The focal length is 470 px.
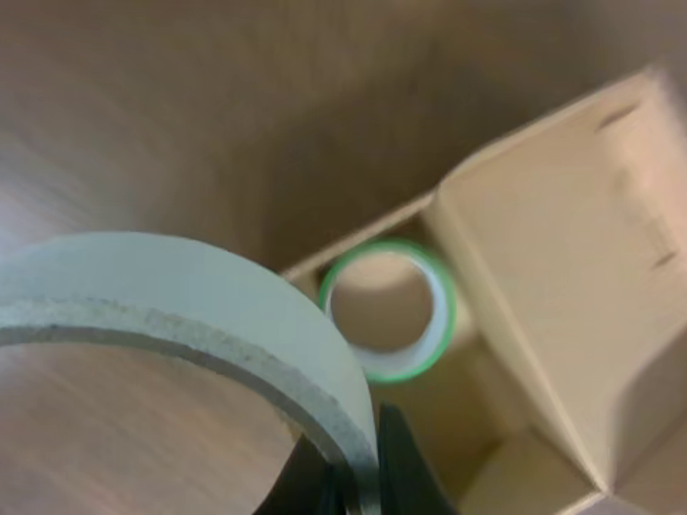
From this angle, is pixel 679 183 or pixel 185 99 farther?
pixel 185 99

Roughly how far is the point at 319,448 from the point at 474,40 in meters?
0.344

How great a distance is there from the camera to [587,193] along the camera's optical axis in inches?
10.76

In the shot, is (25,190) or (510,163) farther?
(25,190)

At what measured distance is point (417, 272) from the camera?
34.4cm

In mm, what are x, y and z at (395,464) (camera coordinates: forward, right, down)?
(67, 8, 30)

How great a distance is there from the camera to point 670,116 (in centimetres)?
25.8

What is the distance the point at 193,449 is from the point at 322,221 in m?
0.197

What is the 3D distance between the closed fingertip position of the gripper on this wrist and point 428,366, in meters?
0.241

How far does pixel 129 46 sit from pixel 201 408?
0.903 ft

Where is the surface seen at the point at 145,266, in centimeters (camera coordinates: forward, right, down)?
(7.5, -3.2, 0.1)

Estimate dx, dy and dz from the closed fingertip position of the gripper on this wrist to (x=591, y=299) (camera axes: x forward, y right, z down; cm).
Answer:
(16.8, 14.1, -1.0)

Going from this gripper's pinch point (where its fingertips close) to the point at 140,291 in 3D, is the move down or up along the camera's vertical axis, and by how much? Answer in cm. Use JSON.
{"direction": "up", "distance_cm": 3.0}

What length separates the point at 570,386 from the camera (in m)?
0.250

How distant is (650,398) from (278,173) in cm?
28.3

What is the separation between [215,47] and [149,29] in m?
0.051

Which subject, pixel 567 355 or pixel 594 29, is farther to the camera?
pixel 594 29

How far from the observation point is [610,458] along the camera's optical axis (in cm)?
25.2

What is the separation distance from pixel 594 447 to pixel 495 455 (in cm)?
10.6

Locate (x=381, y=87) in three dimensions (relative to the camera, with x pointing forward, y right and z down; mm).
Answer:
(343, 28, -126)

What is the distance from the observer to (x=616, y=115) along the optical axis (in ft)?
0.897

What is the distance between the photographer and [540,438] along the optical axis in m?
0.339

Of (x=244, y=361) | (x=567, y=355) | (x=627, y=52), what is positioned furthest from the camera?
(x=627, y=52)

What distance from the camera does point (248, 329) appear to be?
0.069 meters

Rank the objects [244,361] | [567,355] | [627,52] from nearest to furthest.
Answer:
1. [244,361]
2. [567,355]
3. [627,52]

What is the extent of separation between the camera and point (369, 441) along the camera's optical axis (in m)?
0.075

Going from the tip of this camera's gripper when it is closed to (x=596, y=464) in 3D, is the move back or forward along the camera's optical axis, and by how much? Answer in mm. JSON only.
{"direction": "forward", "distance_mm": 154}
